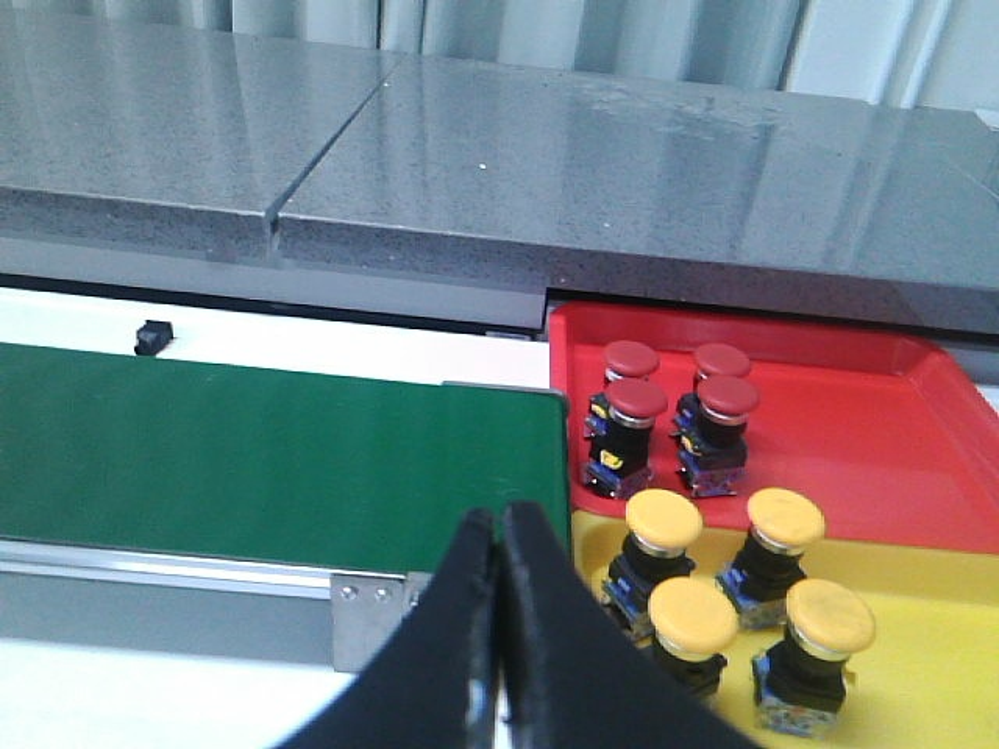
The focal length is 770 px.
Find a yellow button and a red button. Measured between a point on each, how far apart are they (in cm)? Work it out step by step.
Yellow button: at (664, 518), depth ≈ 38.1 cm
Red button: at (640, 398), depth ≈ 46.2 cm
Offset across the image ≈ 5.5 cm
Depth offset = 46.2 − 38.1 = 8.1 cm
Straight-line distance = √(offset across the image² + depth offset²) = √(5.5² + 8.1²) = 9.8 cm
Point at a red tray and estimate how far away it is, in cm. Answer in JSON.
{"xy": [868, 422], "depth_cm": 59.1}
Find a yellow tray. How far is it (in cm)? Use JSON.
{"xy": [924, 685], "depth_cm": 39.8}
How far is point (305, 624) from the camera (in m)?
0.41
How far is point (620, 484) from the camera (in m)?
0.47
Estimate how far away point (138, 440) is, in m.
0.41
